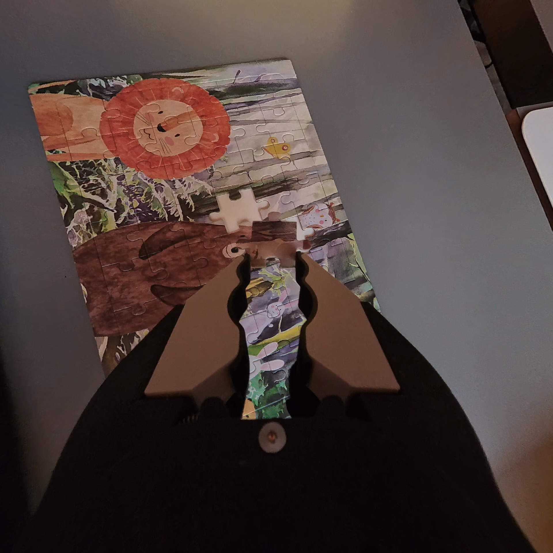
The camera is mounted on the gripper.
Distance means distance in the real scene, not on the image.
Operator: Straight-line distance, pixel x=257, y=316 to pixel x=315, y=144? Reply in plain English.
Robot: Going straight from pixel x=257, y=316 to pixel x=315, y=144 covers 166 millimetres.
Operator: which is deeper pixel x=24, y=245 or pixel x=405, y=29
Reply in plain English.
Robot: Depth comparison of pixel x=24, y=245 and pixel x=405, y=29: the farther is pixel x=405, y=29.
Operator: Pixel x=356, y=223 further away than pixel x=332, y=432?
Robot: Yes
Operator: Figure out whether pixel x=315, y=144 or pixel x=257, y=316 is nearer the camera. Reply in plain English.
Robot: In this photo, of pixel x=257, y=316 and pixel x=315, y=144, the one closer to the camera is pixel x=257, y=316.
Operator: Are the camera and pixel x=378, y=150 separated by more than 300 millimetres?
Robot: No
